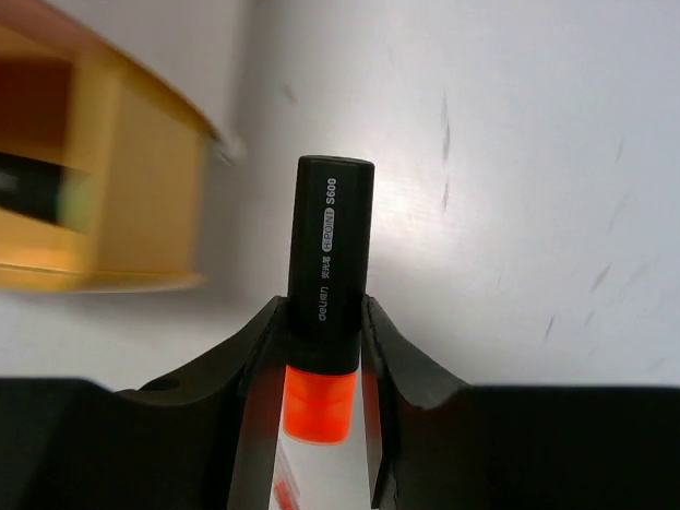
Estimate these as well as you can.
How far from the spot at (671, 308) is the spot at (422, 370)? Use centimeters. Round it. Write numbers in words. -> Twenty-six centimetres.
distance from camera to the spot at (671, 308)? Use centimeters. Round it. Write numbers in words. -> Twenty-six centimetres.
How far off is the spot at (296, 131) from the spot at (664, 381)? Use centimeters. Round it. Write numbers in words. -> Twenty-nine centimetres.
